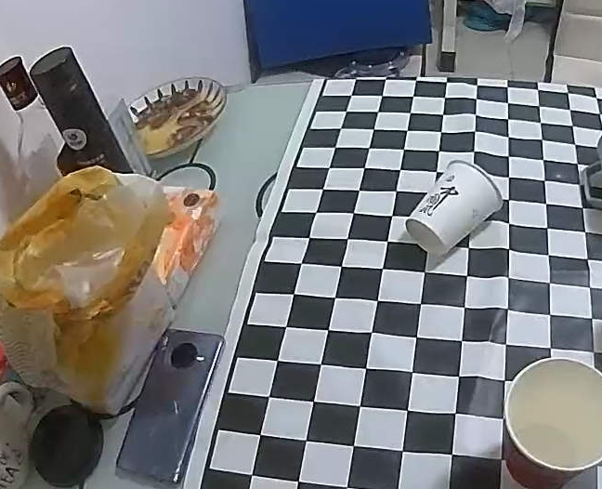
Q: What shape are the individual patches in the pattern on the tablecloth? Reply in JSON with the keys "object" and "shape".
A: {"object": "tablecloth pattern patches", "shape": "square"}
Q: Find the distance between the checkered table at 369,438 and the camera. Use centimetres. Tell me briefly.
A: I'd estimate 47.0 centimetres.
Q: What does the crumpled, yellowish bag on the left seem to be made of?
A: Thin, translucent plastic
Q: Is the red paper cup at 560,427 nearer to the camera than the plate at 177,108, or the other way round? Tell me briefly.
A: Closer: the red paper cup
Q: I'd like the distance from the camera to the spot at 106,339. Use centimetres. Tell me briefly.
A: Close to 48.3 centimetres.
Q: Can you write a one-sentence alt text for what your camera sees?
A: A white paper cup lies tipped over on a black-and-white checkered cloth, with a phone, a crumpled bag and bottles to the left.
